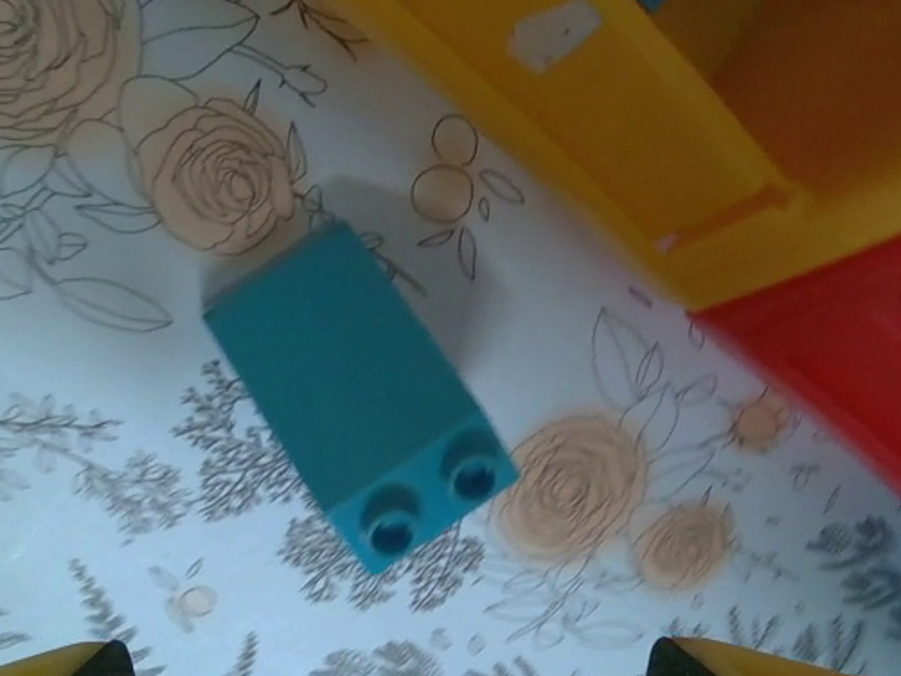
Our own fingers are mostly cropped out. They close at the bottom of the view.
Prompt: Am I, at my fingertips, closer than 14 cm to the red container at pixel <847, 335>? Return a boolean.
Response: True

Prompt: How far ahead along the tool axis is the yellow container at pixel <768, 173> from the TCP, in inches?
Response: 1.5

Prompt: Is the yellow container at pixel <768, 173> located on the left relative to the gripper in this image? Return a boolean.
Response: False

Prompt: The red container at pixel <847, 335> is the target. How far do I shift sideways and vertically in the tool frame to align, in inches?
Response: right 3.2, then up 1.2

